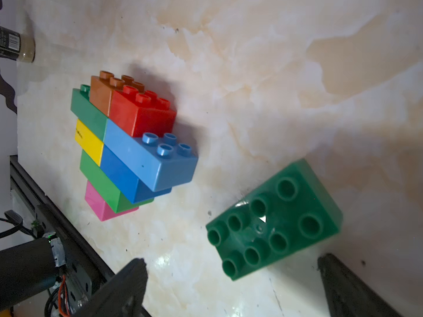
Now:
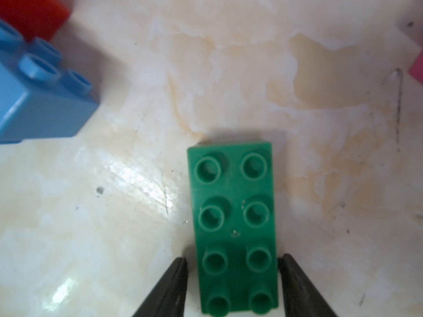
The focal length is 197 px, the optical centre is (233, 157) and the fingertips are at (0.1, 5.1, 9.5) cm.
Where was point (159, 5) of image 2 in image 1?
[213, 83]
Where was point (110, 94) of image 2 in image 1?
[202, 149]
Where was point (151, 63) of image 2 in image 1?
[217, 120]
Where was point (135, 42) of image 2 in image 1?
[206, 111]
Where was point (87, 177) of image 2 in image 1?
[202, 206]
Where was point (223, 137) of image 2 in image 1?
[275, 152]
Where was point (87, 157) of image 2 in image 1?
[199, 193]
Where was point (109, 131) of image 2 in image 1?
[206, 172]
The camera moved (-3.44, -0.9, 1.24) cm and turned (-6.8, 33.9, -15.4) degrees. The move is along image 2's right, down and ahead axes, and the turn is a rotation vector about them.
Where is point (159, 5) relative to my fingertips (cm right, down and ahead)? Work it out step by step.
Match in image 1: (213, 83)
Lens distortion: small
Corrected for the turn = (213, 83) rotated by (6.8, -33.9, 15.4) degrees = (100, 8)
Disparity in x = 100 − 159 = -59 px
Pixels from centre = 100 − 233 = -133 px
Depth = (focal length × move right − pixels from centre × move ahead) / disparity = (197 × (-3.44) − (-133) × 1.24) / (-59) = (-677.68 − (-164.92)) / (-59) = -512.76 / (-59) = 8.7 cm
Right of the camera ≈ -3.3 cm
Down from the camera ≈ -6.2 cm
From the fingertips = (right, down, depth) − fingertips = (-3.3, -6.2, 8.7) − (0.1, 5.1, 9.5) = (-3.4, -11.3, -0.8) cm
If I closed now, would that point be between the fingertips? no
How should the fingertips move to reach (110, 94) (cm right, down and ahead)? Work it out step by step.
Match in image 1: (202, 149)
Lens distortion: small
Corrected for the turn = (202, 149) rotated by (6.8, -33.9, 15.4) degrees = (59, 87)
Disparity in x = 59 − 110 = -51 px
Pixels from centre = 59 − 233 = -174 px
Depth = (focal length × move right − pixels from centre × move ahead) / disparity = (197 × (-3.44) − (-174) × 1.24) / (-51) = (-677.68 − (-215.76)) / (-51) = -461.92 / (-51) = 9.1 cm
Right of the camera ≈ -5.7 cm
Down from the camera ≈ -2.7 cm
From the fingertips = (right, down, depth) − fingertips = (-5.7, -2.7, 9.1) − (0.1, 5.1, 9.5) = (-5.8, -7.8, -0.4) cm
If I closed now, would that point be between the fingertips? no
